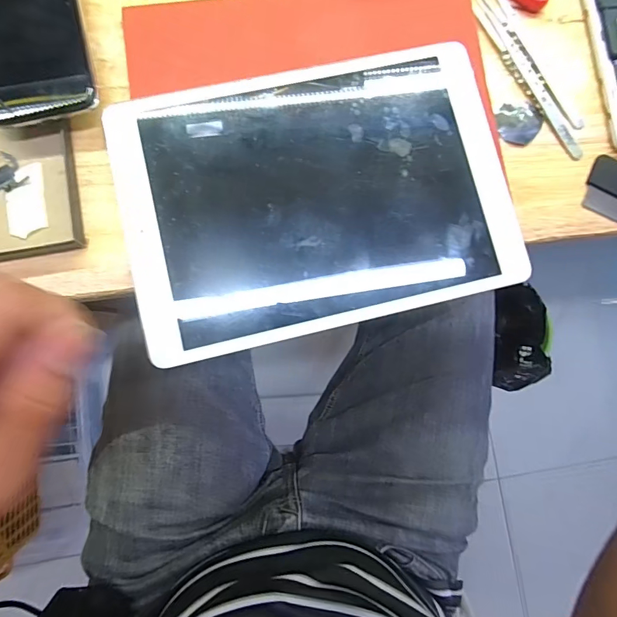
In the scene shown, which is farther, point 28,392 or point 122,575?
point 122,575

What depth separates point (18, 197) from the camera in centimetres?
24.7

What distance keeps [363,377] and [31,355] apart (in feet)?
1.25

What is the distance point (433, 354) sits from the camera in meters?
0.45

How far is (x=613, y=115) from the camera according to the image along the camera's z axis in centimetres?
28.1

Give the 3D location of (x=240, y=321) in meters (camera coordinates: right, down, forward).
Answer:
(-0.042, 0.008, 0.247)

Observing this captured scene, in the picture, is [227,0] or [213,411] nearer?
[227,0]

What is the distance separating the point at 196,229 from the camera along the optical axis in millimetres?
244

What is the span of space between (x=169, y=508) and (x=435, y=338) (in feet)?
1.02

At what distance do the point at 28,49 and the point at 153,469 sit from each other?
0.32 m

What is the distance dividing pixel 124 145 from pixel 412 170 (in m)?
0.18

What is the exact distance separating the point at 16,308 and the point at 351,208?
18.7cm

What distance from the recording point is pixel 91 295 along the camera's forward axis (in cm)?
25.3

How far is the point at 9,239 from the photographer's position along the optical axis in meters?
0.24

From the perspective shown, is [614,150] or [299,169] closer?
[299,169]

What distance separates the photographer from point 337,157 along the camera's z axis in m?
0.25

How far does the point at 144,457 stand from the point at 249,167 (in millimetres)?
266

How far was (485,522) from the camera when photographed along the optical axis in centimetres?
98.2

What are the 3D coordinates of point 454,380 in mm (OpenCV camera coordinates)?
(157, 76, 443)

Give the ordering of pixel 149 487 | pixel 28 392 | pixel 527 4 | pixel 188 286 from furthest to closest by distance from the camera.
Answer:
pixel 149 487 → pixel 527 4 → pixel 188 286 → pixel 28 392

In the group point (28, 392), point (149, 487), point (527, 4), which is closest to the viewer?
point (28, 392)

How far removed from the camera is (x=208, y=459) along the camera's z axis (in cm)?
38.0

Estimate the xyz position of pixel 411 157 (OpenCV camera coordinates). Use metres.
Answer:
(0.068, -0.100, 0.258)
